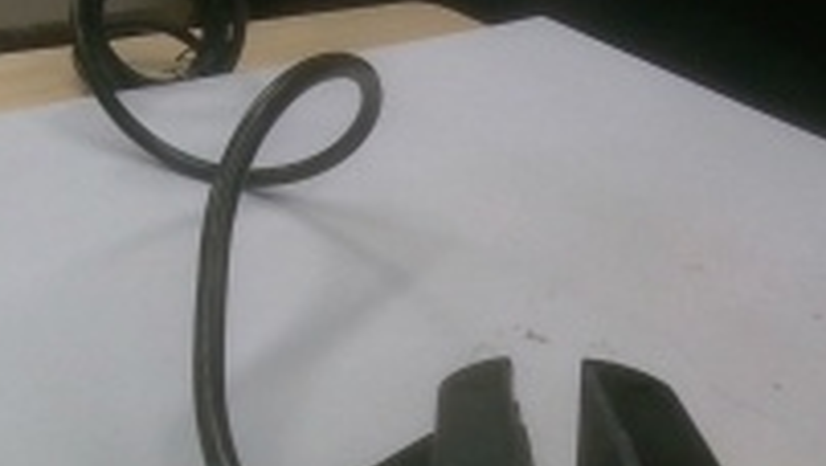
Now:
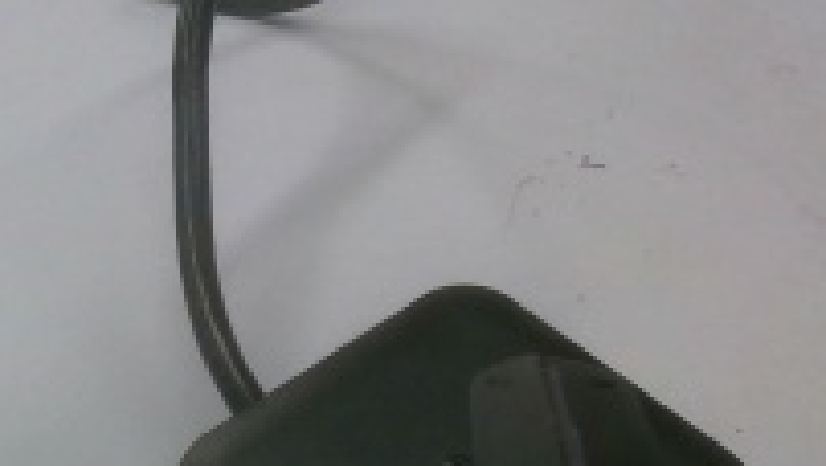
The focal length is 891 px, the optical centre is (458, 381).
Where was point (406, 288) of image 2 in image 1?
[379, 435]
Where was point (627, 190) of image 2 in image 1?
[566, 360]
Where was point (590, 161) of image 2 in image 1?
[534, 334]
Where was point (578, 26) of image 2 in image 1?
[521, 218]
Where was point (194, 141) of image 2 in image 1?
[217, 298]
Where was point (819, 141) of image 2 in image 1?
[724, 328]
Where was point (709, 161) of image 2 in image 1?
[634, 340]
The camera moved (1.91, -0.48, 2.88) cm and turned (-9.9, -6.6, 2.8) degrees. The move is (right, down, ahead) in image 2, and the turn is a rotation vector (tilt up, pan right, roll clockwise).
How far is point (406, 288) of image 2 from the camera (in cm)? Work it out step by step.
Same point in image 1: (379, 435)
Lens distortion: small
Corrected for the turn = (379, 435) rotated by (9.9, 6.6, -2.8) degrees = (481, 282)
Shift in x = 481 - 406 = 75 px
Pixels from centre = 481 - 458 = 23 px
Depth = (focal length * move right - pixels from centre * move ahead) / shift = (891 * 1.91 - 23 * 2.88) / 75 = (1701.81 - 66.24) / 75 = 1635.57 / 75 = 21.8 cm
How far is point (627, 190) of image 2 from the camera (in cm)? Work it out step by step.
Same point in image 1: (566, 360)
Lens distortion: small
Corrected for the turn = (566, 360) rotated by (9.9, 6.6, -2.8) degrees = (671, 193)
Shift in x = 671 - 627 = 44 px
Pixels from centre = 671 - 458 = 213 px
Depth = (focal length * move right - pixels from centre * move ahead) / shift = (891 * 1.91 - 213 * 2.88) / 44 = (1701.81 - 613.44) / 44 = 1088.37 / 44 = 24.7 cm
